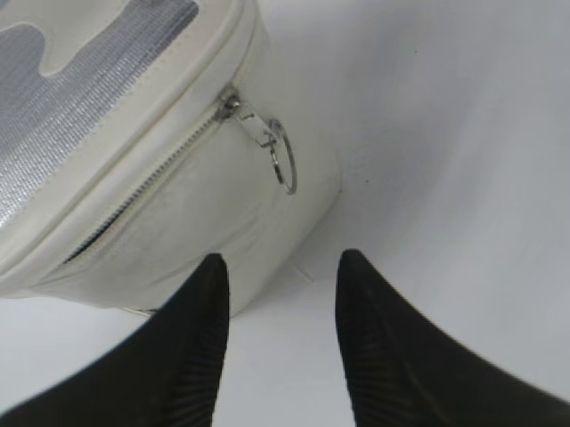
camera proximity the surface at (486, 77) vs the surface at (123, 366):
the surface at (123, 366)
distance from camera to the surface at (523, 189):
0.209 metres
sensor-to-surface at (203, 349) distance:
0.091 metres
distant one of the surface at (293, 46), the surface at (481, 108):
the surface at (293, 46)
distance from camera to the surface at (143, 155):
0.135 metres
